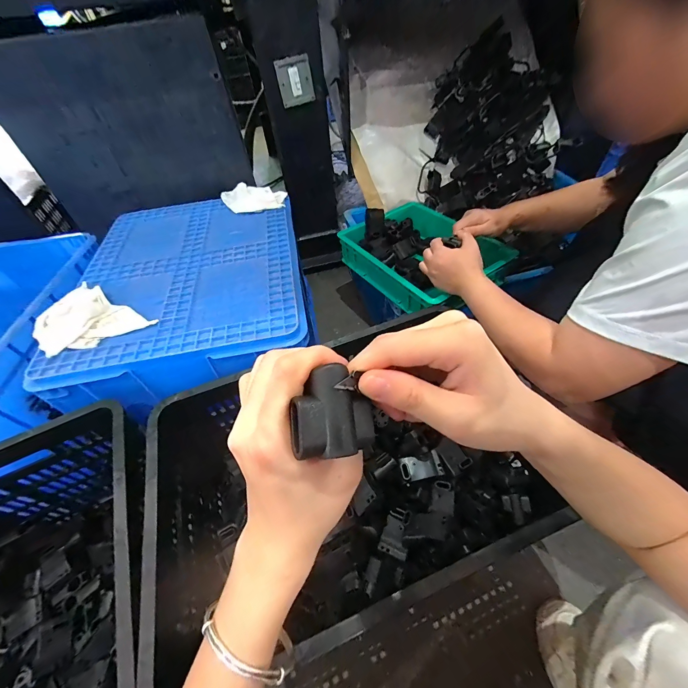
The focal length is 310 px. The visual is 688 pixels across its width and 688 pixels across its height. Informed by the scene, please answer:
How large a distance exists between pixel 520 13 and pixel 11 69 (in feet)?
4.27

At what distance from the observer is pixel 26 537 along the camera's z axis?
0.55m

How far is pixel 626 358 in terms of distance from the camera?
33.6cm

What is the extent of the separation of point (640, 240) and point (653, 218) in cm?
2.1

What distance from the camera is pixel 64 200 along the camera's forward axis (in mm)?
782

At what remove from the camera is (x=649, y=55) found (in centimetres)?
31.5

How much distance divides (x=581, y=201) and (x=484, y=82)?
0.59 meters

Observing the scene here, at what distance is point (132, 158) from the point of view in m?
0.76

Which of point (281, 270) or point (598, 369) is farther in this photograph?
point (281, 270)

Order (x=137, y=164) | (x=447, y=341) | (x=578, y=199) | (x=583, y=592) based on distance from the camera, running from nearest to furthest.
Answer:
(x=447, y=341) → (x=583, y=592) → (x=578, y=199) → (x=137, y=164)

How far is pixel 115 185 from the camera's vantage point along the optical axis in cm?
78.9

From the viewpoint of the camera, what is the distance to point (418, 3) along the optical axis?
88.7 centimetres

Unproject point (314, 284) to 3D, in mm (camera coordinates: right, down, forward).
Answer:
(-109, -216, 1126)

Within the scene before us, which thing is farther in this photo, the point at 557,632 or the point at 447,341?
the point at 557,632

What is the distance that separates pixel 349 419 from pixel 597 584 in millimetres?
675

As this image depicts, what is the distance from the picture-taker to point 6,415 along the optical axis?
531mm

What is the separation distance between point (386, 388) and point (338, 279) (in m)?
0.99

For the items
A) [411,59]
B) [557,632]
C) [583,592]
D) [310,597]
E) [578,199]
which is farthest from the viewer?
[411,59]

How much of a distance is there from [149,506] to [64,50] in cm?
84.9

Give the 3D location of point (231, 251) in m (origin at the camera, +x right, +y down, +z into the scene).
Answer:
(-0.247, -0.202, 0.676)

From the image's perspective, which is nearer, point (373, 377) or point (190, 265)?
point (373, 377)

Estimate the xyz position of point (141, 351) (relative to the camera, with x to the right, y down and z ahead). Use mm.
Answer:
(-331, 12, 506)

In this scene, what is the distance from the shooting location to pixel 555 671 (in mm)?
447
